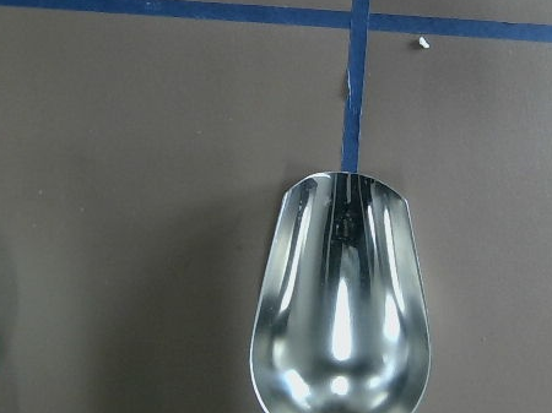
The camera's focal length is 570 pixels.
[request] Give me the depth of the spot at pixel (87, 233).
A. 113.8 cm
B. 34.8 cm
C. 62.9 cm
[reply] B
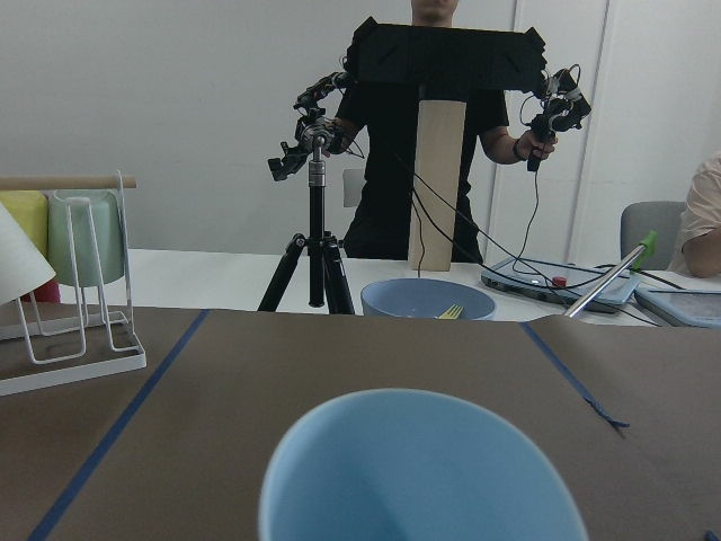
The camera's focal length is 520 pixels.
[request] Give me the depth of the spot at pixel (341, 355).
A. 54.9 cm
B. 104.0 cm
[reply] A
